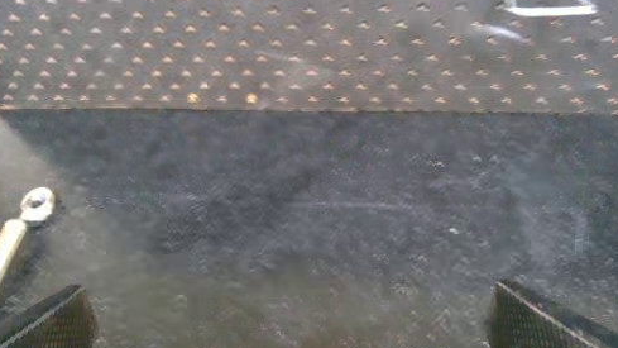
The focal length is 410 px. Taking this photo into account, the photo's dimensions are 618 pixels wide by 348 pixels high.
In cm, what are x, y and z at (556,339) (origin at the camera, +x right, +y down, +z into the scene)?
(4.3, 2.8, 7.4)

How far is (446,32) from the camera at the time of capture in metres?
0.295

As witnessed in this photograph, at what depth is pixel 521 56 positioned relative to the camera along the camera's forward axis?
306 mm

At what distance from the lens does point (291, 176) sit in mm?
310

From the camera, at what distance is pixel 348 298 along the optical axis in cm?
25.2

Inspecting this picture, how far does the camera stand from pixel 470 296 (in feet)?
0.822

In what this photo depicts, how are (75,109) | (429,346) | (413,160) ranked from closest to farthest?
1. (429,346)
2. (413,160)
3. (75,109)

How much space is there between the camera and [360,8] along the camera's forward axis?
286 millimetres

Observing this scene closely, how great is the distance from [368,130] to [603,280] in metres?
0.178

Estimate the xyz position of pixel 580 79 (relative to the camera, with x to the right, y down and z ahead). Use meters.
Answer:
(0.203, -0.071, 0.317)

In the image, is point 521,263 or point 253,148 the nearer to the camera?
point 521,263

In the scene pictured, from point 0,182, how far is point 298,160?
9.66 inches

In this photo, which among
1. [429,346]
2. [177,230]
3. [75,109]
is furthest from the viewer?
[75,109]

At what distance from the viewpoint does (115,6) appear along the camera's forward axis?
0.292m

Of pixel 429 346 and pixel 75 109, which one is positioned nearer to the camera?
pixel 429 346

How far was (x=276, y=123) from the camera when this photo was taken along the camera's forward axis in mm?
346

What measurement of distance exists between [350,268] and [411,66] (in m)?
0.161

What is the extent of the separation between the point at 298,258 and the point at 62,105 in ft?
0.891

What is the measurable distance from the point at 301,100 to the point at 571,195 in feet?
0.682

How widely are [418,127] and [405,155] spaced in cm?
3.3

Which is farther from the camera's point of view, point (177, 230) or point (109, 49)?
point (109, 49)

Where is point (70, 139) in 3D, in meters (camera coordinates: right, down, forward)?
(-0.210, -0.030, 0.344)

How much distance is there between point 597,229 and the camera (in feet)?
0.902
